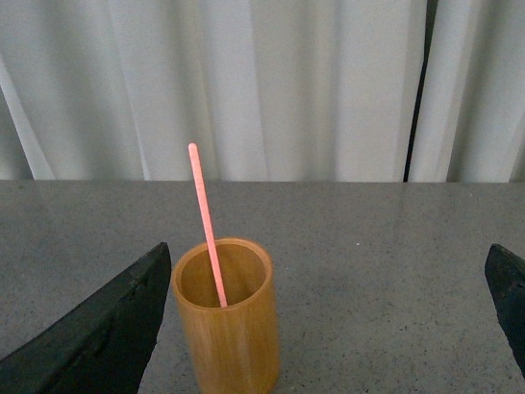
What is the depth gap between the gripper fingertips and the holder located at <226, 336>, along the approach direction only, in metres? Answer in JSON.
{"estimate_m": 0.104}

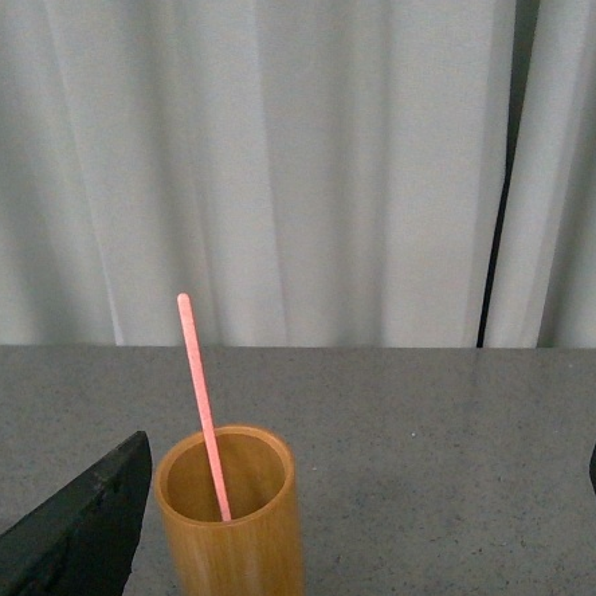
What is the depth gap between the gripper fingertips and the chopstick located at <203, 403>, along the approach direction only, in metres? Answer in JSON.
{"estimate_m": 0.173}

